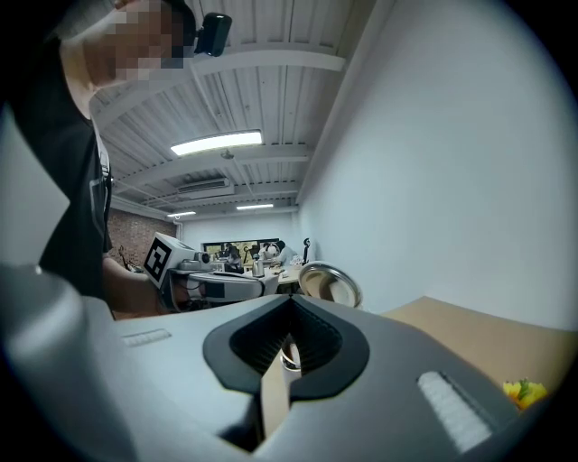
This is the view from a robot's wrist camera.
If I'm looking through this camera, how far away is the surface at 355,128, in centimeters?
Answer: Somewhere near 103.1 cm.
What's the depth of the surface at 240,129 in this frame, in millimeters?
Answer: It's about 1758 mm away.
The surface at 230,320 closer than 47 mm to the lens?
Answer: no
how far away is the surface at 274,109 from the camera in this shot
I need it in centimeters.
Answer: That's 146.9 cm.
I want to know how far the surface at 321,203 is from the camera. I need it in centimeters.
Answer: Its depth is about 235.3 cm.
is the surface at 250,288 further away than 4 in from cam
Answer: yes
